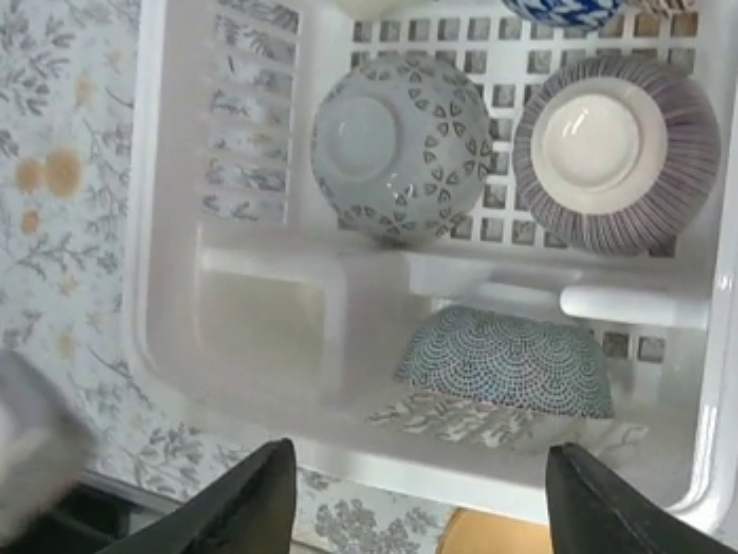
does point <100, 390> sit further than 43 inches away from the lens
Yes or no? No.
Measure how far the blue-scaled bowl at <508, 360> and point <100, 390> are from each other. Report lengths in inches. ~16 inches.
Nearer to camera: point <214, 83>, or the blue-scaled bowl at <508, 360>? The blue-scaled bowl at <508, 360>.
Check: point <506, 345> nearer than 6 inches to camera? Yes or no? No.
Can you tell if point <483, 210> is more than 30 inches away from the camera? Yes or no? No.
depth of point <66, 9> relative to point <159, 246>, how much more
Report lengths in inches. ~9 inches.
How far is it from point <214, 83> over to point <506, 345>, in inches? ~9 inches.
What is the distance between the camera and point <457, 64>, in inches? ~20 inches.
